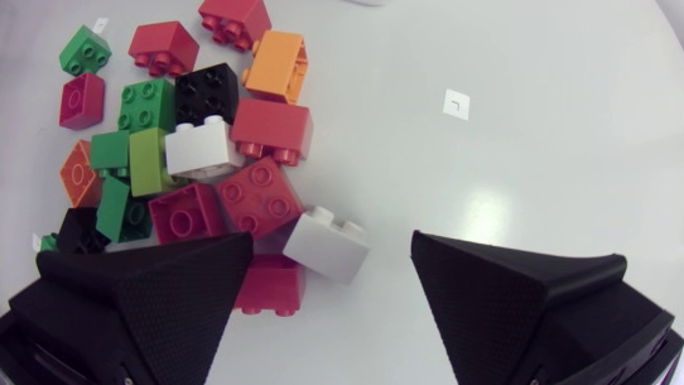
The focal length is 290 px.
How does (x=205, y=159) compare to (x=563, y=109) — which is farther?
(x=563, y=109)

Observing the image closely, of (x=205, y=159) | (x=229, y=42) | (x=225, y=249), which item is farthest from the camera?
(x=229, y=42)

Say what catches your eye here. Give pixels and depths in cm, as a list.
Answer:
- white brick [326,245]: 11.6 cm

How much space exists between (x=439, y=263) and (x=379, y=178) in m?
0.070

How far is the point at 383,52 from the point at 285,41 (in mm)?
61

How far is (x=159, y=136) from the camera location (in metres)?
0.115

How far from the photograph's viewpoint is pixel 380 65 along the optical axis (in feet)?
0.490

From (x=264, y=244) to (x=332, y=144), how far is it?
0.064 meters

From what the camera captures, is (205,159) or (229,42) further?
(229,42)

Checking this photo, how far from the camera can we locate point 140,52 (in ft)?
0.374

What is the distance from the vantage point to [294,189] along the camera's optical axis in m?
0.147

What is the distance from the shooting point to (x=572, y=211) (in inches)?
6.00

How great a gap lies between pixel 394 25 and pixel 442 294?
0.486 ft

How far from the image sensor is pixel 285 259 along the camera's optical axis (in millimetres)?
125

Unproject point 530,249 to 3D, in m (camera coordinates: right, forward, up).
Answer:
(0.119, 0.151, -0.039)

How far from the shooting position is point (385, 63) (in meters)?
0.149

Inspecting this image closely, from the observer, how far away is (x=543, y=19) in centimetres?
15.5

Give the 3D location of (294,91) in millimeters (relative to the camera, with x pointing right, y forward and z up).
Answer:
(-25, 141, 52)
